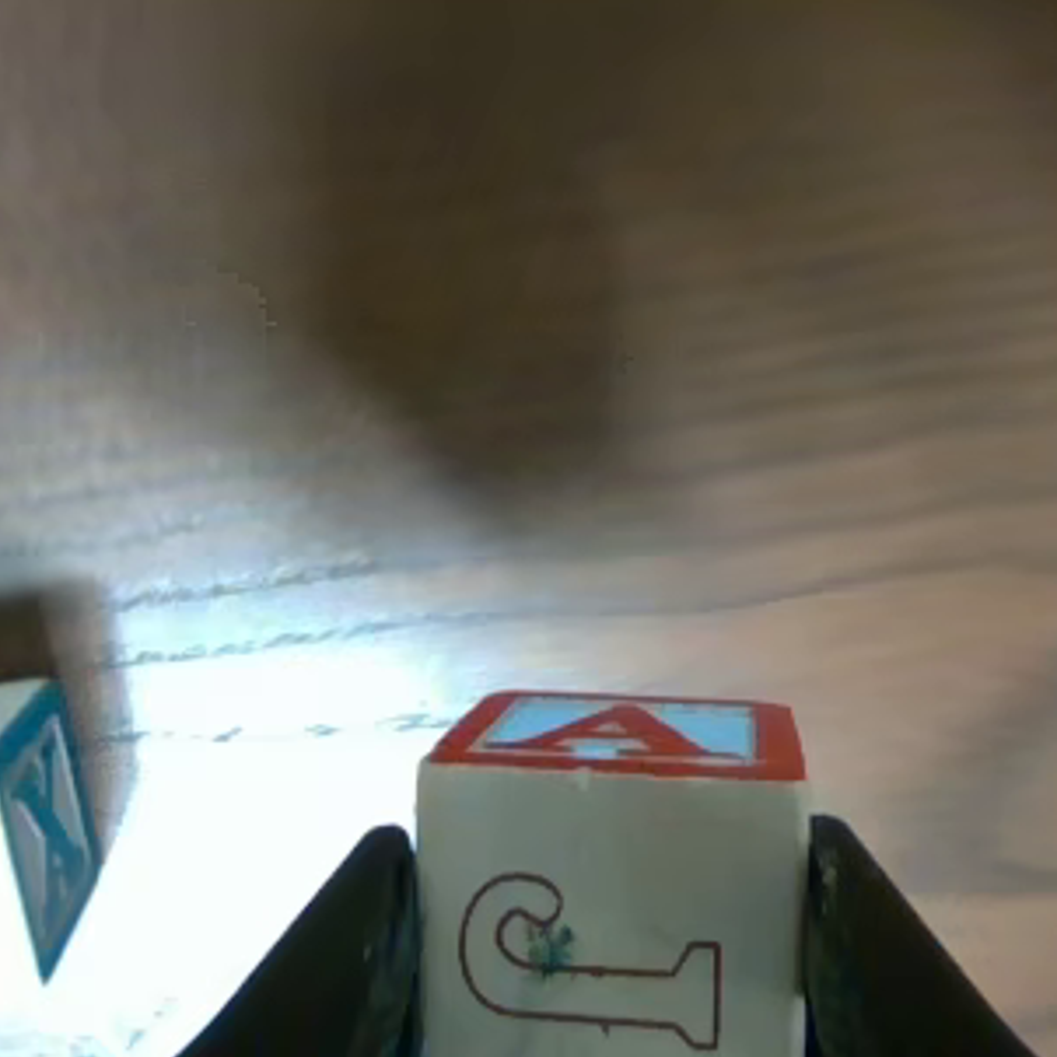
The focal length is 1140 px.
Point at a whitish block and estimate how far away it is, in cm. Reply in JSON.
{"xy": [610, 806], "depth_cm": 8.3}
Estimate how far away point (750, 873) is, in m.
0.08
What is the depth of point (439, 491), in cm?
15.7
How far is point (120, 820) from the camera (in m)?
0.16
